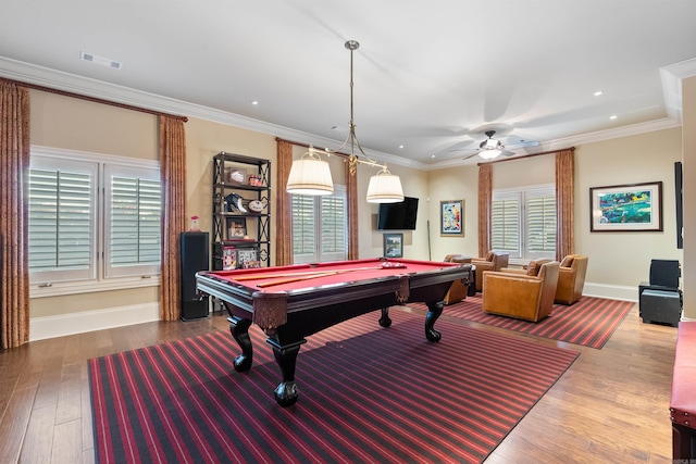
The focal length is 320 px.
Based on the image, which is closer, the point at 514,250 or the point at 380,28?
the point at 380,28

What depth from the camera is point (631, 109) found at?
5023 mm

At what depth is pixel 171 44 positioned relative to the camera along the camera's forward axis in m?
3.28

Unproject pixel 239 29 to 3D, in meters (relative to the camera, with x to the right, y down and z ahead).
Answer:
(-1.03, -1.93, 3.05)

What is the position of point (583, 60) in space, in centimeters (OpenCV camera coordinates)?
(264, -193, 358)

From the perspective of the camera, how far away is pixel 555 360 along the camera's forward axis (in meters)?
3.22

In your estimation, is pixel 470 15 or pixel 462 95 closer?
pixel 470 15

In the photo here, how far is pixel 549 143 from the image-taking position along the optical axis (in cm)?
679

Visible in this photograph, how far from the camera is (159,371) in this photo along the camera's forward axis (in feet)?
9.81

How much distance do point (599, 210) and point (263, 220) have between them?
21.1 ft

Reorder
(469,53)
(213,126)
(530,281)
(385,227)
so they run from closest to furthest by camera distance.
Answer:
1. (469,53)
2. (530,281)
3. (213,126)
4. (385,227)

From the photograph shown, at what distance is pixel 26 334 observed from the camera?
3.71m

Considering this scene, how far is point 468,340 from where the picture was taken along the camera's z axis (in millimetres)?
3787

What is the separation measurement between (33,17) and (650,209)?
8.83m

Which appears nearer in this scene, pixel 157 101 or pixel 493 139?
pixel 157 101

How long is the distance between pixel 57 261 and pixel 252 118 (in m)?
3.42

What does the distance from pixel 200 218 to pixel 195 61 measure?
7.69ft

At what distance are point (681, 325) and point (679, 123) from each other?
4676mm

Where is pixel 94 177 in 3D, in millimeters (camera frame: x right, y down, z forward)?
(-3328, -713, 4184)

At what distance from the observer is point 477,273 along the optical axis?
6.25 meters

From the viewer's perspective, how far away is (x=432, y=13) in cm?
280

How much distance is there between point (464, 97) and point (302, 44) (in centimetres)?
248

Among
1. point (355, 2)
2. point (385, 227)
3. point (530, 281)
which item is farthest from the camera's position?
point (385, 227)
